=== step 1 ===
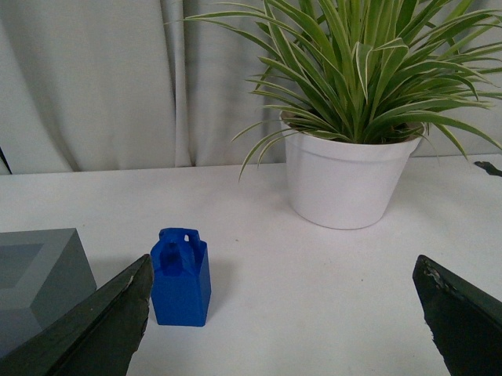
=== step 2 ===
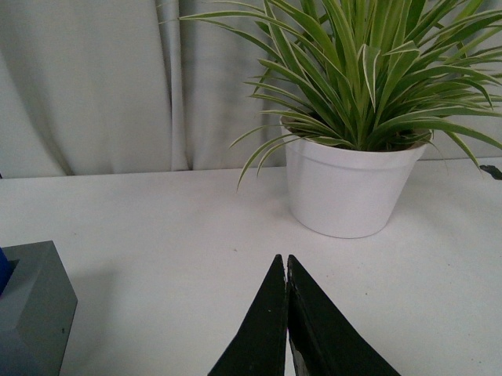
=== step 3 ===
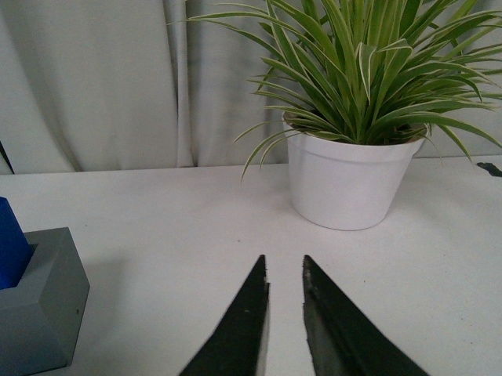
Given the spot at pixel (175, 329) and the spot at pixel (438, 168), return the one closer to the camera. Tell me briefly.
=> Closer: the spot at pixel (175, 329)
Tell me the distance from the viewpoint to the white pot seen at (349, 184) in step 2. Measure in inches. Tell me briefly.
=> The white pot seen at (349, 184) in step 2 sits about 13.5 in away.
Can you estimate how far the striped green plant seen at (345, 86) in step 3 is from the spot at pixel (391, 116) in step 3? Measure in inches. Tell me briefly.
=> 2.7 in or so.
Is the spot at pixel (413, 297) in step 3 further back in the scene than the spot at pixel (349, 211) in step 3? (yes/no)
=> No
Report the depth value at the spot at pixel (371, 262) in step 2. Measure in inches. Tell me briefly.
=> Its depth is about 14.3 in.
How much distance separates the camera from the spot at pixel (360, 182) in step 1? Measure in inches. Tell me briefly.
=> I'd estimate 14.4 in.
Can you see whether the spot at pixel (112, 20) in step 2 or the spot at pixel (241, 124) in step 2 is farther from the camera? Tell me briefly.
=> The spot at pixel (241, 124) in step 2 is deeper.
